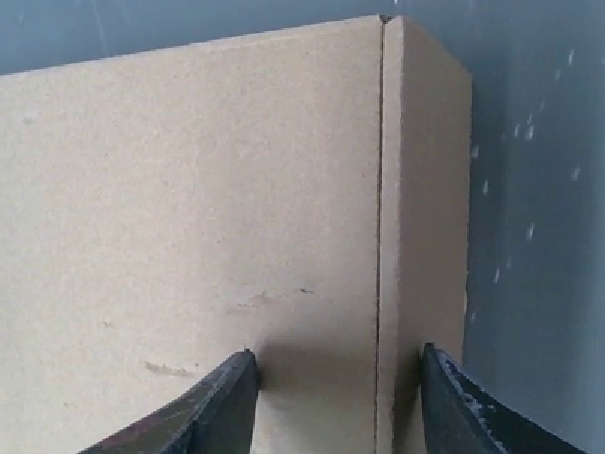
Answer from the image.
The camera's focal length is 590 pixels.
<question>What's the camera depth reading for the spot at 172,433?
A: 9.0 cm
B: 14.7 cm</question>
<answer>A</answer>
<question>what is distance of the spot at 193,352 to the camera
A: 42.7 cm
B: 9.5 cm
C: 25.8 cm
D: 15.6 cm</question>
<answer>D</answer>
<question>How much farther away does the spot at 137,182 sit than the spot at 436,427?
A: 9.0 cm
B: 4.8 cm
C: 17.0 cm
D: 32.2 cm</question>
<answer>B</answer>
